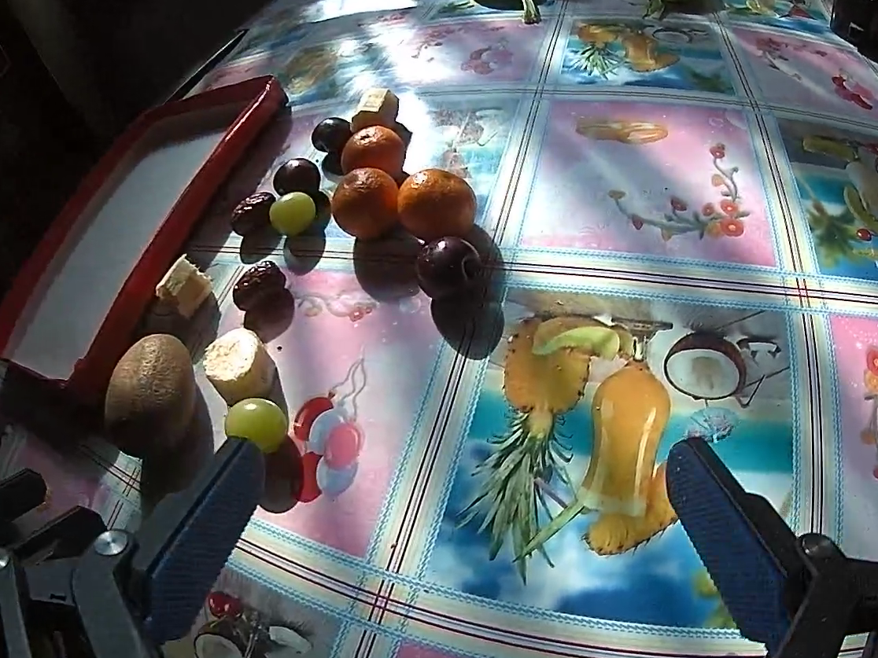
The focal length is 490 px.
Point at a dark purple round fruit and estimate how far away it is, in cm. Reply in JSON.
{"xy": [448, 265], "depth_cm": 19.9}
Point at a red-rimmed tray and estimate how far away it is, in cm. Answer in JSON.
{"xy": [67, 317], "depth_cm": 27.8}
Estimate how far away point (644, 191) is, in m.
0.226
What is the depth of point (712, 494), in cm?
8.3
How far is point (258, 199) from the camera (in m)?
0.265
